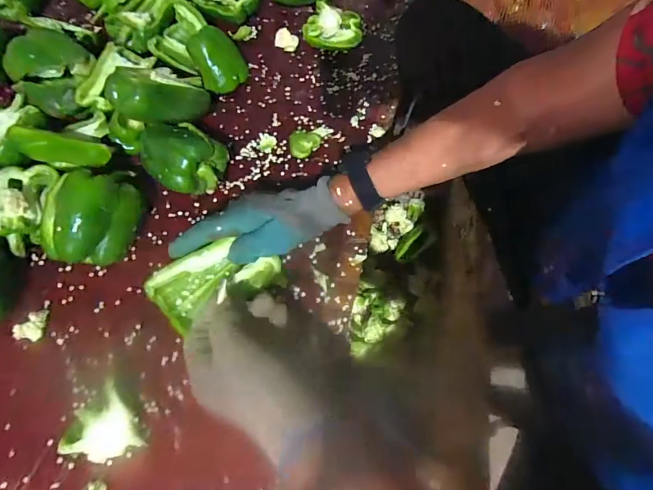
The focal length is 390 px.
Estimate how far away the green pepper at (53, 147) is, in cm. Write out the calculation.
Opposite edges: (7, 137), (112, 156)
True span ≈ 12.2 cm
Apparent span = √((112 - 7)² + (156 - 137)²) = 107 px
Depth = focal length × true span / apparent span = 390 × 12.2 / 107 = 44.5 cm
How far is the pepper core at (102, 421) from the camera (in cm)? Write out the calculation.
Opposite edges: (58, 443), (147, 442)
True span ≈ 8.1 cm
Apparent span = √((147 - 58)² + (443 - 442)²) = 89 px
Depth = focal length × true span / apparent span = 390 × 8.1 / 89 = 35.5 cm
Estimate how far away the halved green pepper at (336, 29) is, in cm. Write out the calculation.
Opposite edges: (301, 28), (364, 28)
True span ≈ 9.3 cm
Apparent span = 364 - 301 = 63 px
Depth = focal length × true span / apparent span = 390 × 9.3 / 63 = 57.6 cm
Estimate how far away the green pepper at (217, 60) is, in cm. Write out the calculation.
Opposite edges: (200, 28), (234, 91)
True span ≈ 10.0 cm
Apparent span = √((234 - 200)² + (91 - 28)²) = 72 px
Depth = focal length × true span / apparent span = 390 × 10.0 / 72 = 54.2 cm
